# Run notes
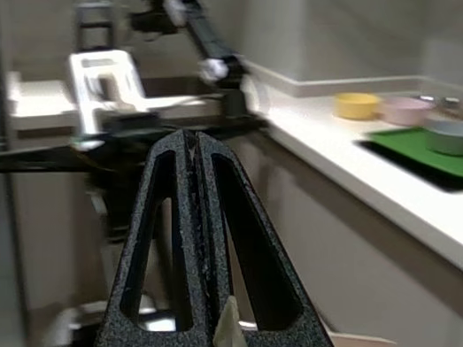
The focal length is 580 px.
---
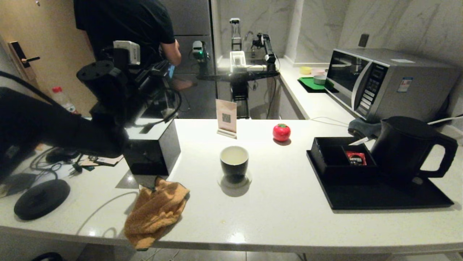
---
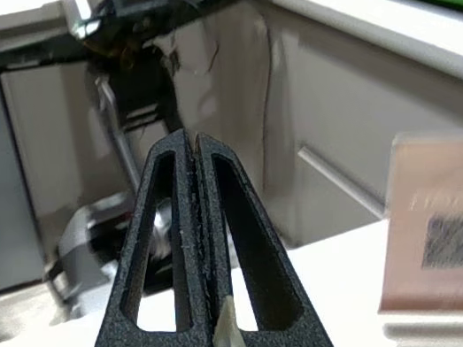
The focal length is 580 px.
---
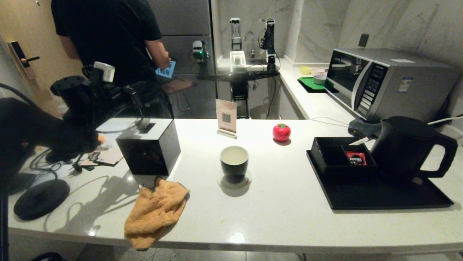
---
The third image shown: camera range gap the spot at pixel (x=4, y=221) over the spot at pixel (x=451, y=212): 1.2 m
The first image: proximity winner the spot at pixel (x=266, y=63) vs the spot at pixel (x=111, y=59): the spot at pixel (x=111, y=59)
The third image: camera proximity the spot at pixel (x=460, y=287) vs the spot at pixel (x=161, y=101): the spot at pixel (x=460, y=287)
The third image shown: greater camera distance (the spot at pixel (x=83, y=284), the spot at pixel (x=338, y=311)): the spot at pixel (x=83, y=284)
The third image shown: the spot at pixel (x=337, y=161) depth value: 1.4 m
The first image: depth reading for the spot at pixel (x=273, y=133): 1.4 m
